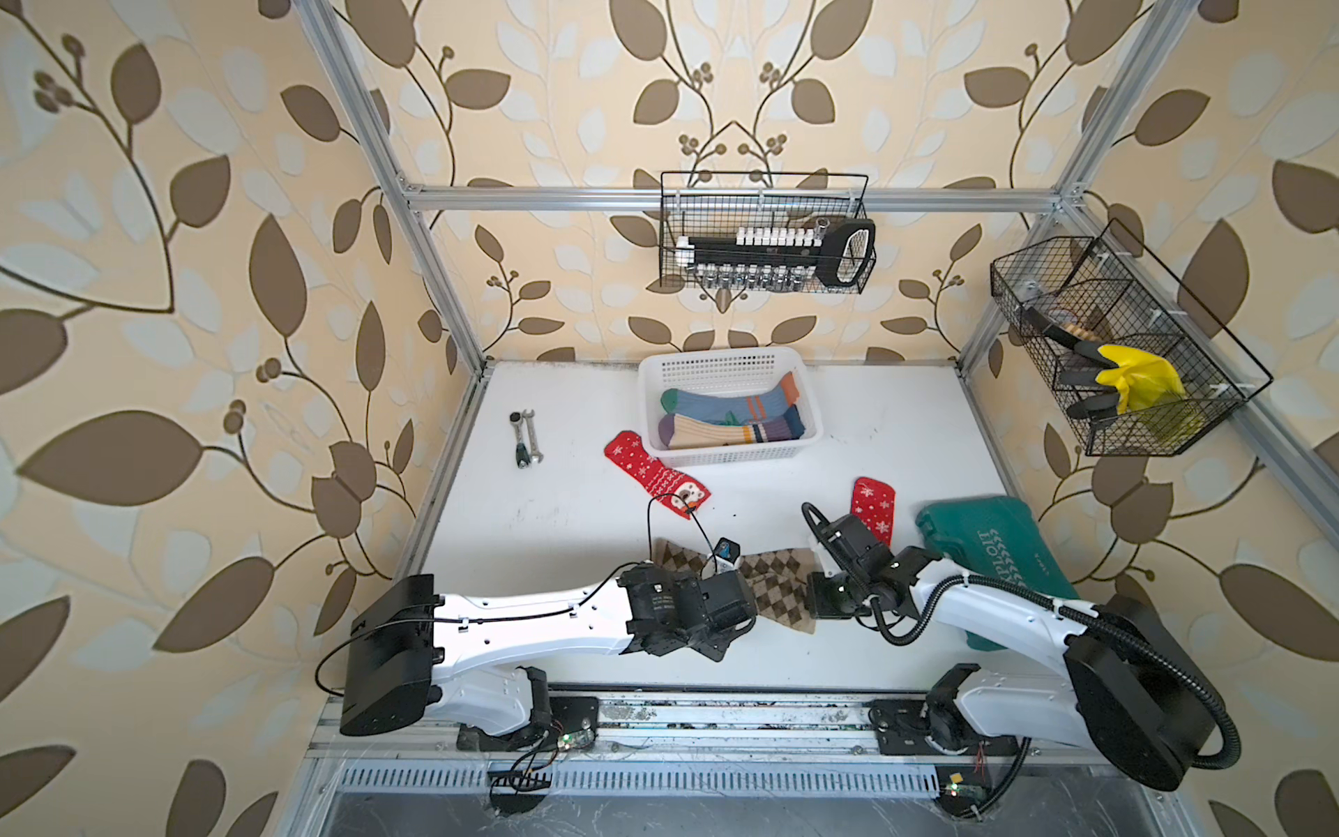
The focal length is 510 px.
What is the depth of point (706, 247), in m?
0.852
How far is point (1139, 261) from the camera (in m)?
0.792
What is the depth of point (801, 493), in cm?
101.2
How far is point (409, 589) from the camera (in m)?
0.444
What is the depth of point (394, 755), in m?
0.725
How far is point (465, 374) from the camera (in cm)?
124.9
